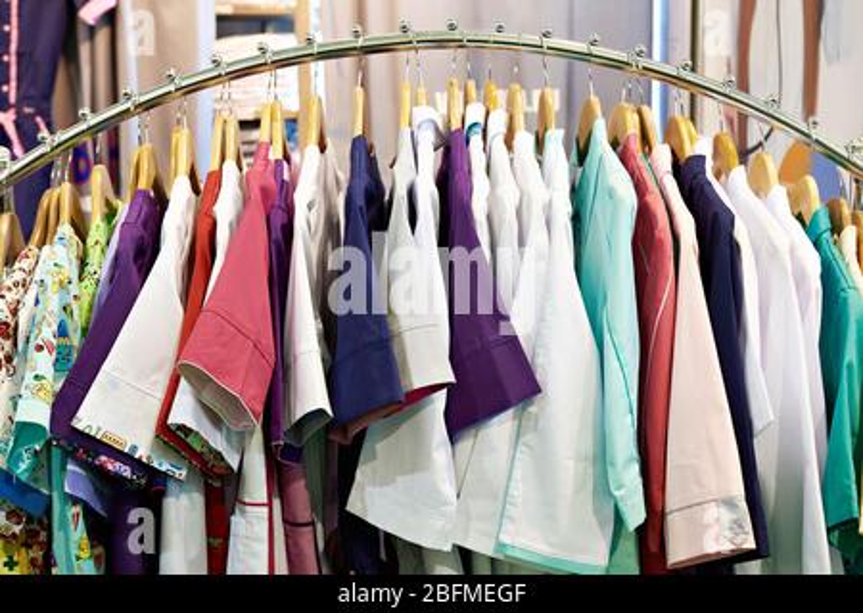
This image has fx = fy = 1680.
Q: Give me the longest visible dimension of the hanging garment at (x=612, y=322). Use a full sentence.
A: The estimated length of the hanging garment at (x=612, y=322) is 0.6 m.
